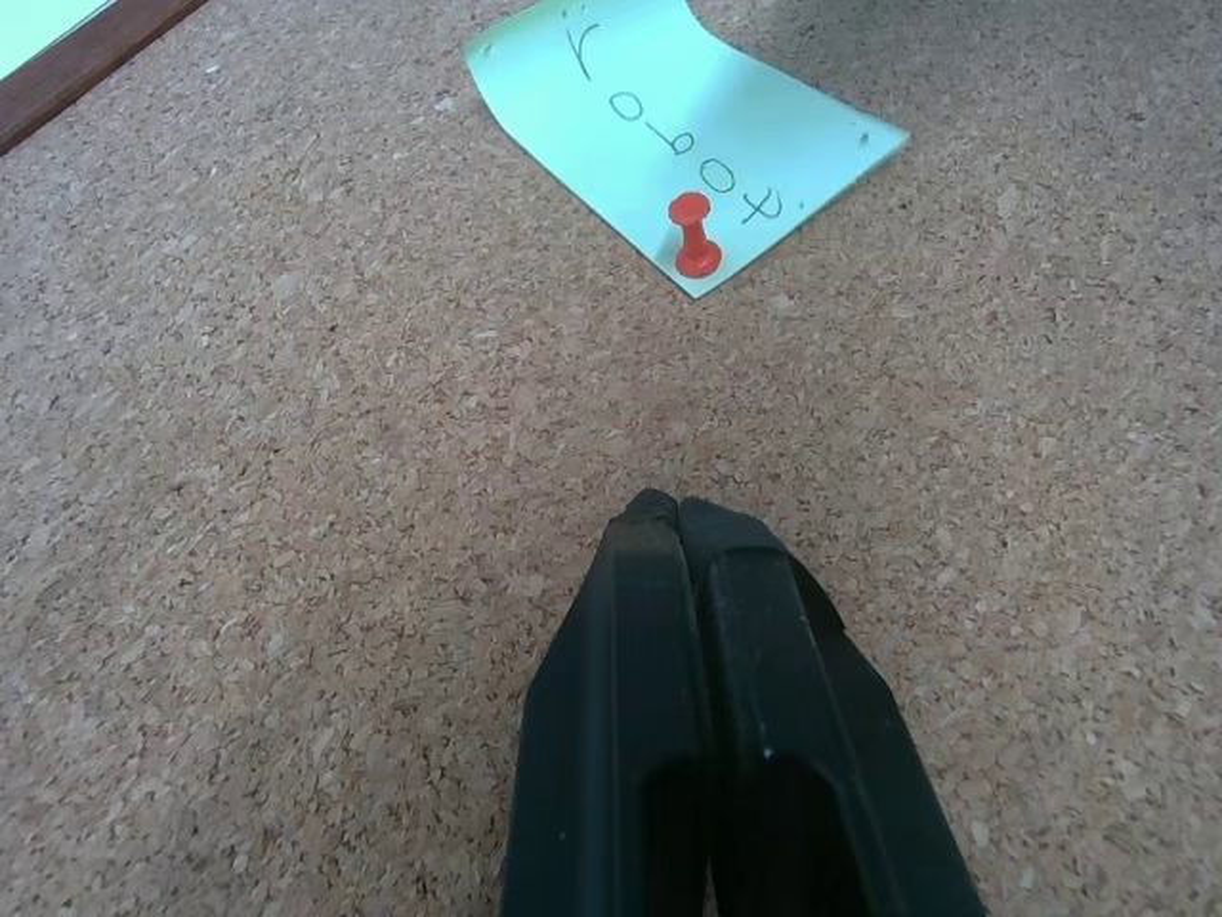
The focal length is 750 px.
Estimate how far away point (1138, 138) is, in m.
0.136
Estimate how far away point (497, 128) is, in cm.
15.0
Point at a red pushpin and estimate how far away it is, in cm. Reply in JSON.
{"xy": [692, 232], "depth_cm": 12.0}
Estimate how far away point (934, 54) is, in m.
0.152
